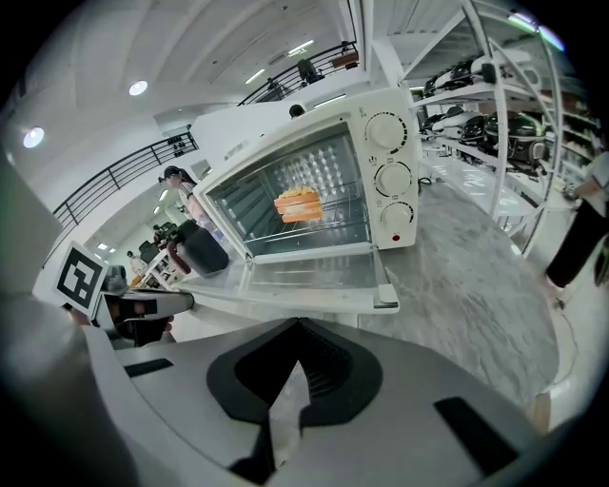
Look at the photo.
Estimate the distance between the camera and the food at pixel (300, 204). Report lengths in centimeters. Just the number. 29.4
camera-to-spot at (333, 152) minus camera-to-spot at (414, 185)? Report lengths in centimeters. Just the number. 20.7
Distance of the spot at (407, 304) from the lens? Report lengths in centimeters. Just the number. 17.8
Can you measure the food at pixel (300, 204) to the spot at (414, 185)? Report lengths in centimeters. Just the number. 21.0
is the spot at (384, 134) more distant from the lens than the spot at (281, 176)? No.
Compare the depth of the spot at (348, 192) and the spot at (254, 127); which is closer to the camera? spot at (348, 192)
